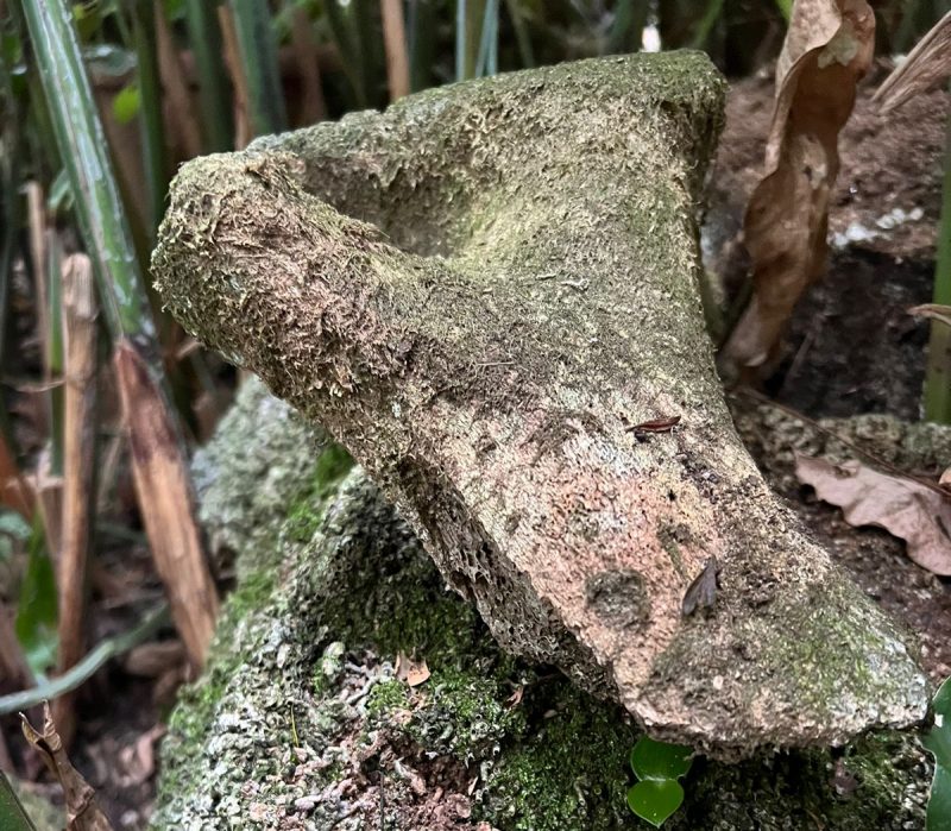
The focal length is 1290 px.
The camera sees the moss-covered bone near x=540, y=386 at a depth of 440 mm.
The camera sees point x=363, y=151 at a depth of 519 mm.
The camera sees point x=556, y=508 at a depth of 420 mm.
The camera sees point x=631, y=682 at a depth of 398 mm.
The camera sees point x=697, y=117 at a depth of 524 mm.
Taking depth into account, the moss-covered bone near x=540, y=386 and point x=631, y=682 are 105 mm apart.
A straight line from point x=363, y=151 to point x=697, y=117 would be 137 mm long.
